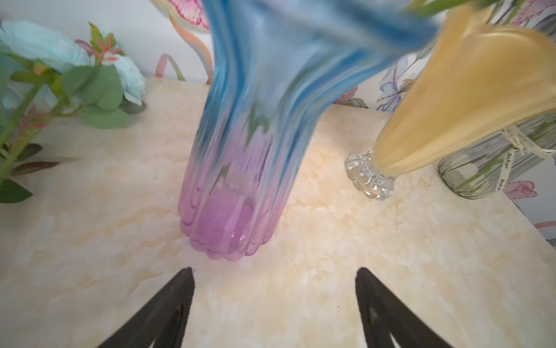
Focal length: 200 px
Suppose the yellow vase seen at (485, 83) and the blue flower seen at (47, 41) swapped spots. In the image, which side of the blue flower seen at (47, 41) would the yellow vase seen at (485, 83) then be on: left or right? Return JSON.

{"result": "left"}

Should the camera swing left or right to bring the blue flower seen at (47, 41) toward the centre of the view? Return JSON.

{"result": "left"}

